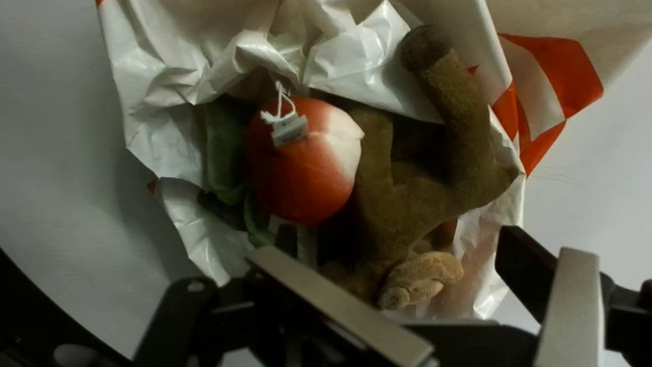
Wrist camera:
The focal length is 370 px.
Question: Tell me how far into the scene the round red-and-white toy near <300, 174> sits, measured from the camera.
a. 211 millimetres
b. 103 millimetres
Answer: a

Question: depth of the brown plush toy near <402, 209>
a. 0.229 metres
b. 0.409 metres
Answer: a

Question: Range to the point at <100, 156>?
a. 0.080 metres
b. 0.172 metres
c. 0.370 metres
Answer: c

